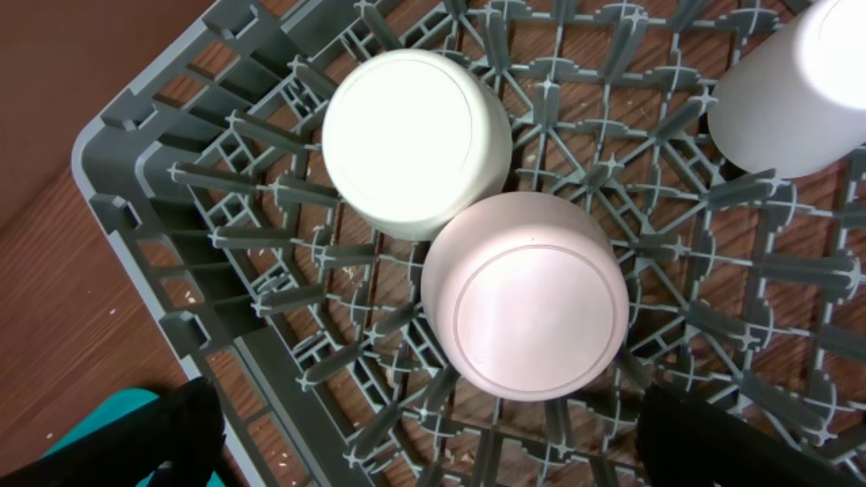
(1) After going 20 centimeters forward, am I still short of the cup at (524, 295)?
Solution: No
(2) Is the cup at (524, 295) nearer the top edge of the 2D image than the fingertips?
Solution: Yes
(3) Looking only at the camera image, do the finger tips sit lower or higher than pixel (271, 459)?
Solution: Higher
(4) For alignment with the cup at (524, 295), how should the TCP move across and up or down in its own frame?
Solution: Right: 0.046 meters, down: 0.043 meters
